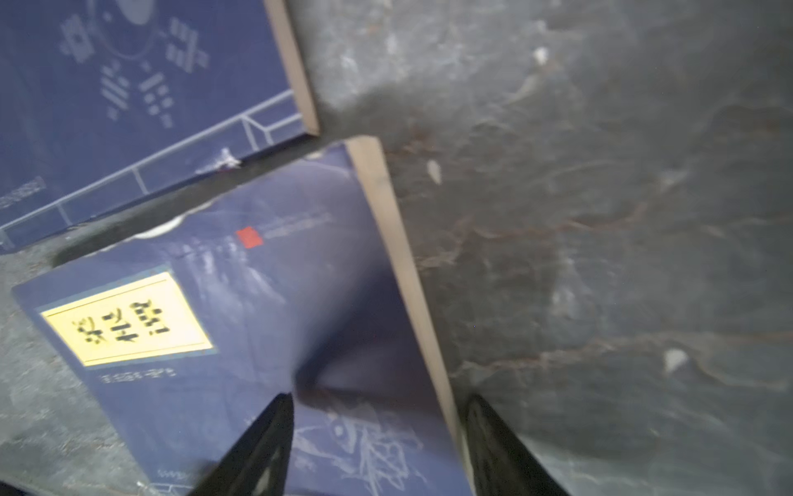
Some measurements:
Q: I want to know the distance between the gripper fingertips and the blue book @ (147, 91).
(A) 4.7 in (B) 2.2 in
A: (A) 4.7 in
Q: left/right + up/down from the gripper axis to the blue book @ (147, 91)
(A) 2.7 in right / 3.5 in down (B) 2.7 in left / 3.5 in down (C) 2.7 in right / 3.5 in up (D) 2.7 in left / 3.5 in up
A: (D) 2.7 in left / 3.5 in up
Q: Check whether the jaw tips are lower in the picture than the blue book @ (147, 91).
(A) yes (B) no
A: (A) yes
